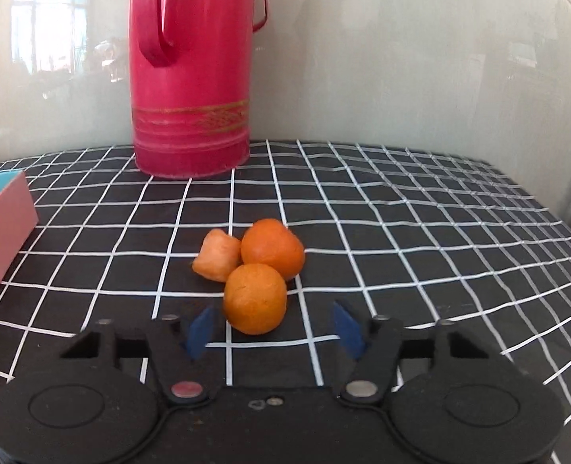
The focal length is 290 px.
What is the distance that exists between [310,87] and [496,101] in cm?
39.3

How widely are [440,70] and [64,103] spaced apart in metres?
0.62

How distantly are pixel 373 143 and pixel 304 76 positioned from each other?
16.1cm

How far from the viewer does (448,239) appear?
0.832 ft

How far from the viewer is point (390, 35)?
36.0 centimetres

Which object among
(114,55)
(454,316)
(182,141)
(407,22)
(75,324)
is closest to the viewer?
(75,324)

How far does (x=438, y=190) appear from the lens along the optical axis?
34.1 centimetres

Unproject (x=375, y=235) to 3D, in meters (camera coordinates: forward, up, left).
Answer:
(0.246, -0.003, -0.077)

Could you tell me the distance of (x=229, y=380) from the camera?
132 mm

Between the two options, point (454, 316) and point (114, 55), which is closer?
point (454, 316)

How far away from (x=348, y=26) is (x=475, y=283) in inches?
14.82

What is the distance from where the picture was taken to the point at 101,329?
2.92 inches

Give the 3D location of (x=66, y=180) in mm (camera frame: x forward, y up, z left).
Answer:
(282, 64, 264)

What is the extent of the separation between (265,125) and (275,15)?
0.17m

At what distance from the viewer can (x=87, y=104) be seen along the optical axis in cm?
34.8

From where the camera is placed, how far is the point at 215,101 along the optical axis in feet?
0.90

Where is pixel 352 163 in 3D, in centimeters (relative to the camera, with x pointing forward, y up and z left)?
(36.9, 8.8, -8.7)

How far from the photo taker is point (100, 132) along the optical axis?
0.38 m

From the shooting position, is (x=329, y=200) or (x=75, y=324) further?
(x=329, y=200)

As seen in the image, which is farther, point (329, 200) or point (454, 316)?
point (329, 200)

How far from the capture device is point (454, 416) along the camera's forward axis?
1.68 inches

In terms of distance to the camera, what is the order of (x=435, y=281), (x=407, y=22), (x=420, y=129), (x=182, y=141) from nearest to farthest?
(x=435, y=281) < (x=182, y=141) < (x=407, y=22) < (x=420, y=129)

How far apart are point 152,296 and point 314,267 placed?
112mm
